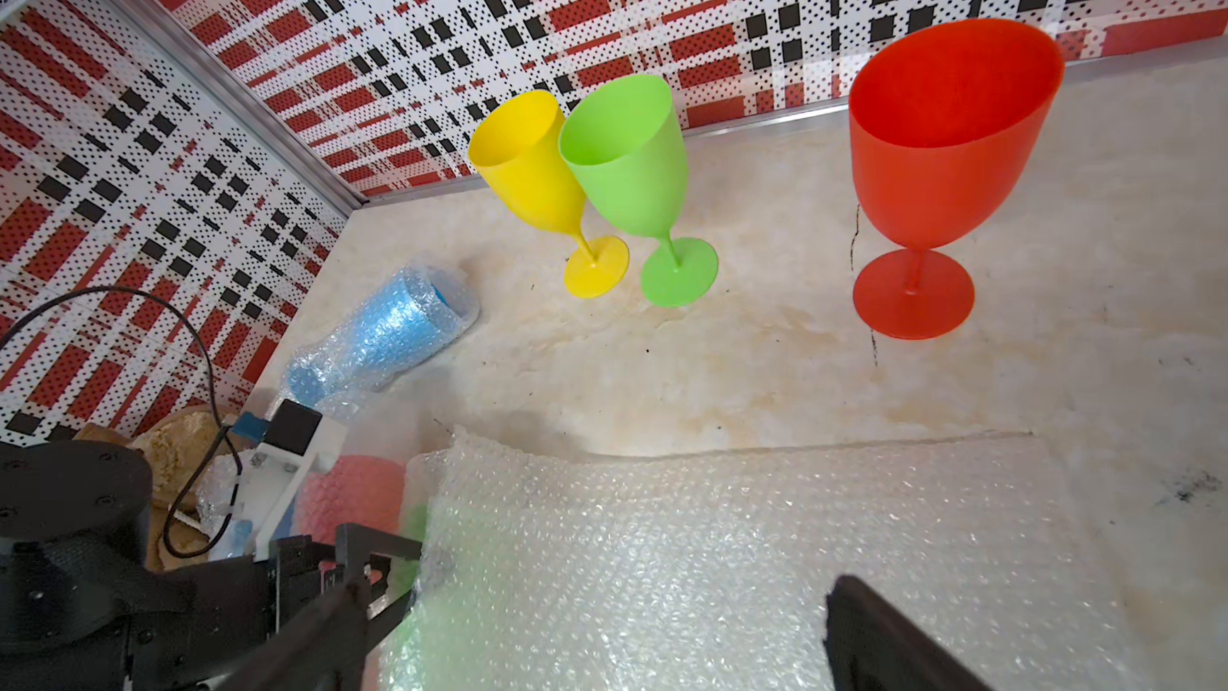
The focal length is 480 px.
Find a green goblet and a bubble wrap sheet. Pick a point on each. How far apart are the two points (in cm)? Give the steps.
Green goblet: pixel (628, 156), depth ≈ 30.6 cm
Bubble wrap sheet: pixel (416, 315), depth ≈ 48.4 cm
Offset across the image ≈ 21.7 cm
Depth offset = 48.4 - 30.6 = 17.8 cm
Distance = sqrt(offset across the image^2 + depth offset^2) = sqrt(21.7^2 + 17.8^2) = 28.1 cm
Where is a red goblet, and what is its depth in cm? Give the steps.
Location: (949, 100)
Edges: (851, 138), (1004, 199)
Size in pixels = sqrt((1004 - 851)^2 + (199 - 138)^2) = 165 px
Actual size ≈ 8.0 cm
Depth = focal length * actual size / size in pixels = 480 * 8.0 / 165 = 23.3 cm
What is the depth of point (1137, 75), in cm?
36.2
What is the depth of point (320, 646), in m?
0.082
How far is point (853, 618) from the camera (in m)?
0.086
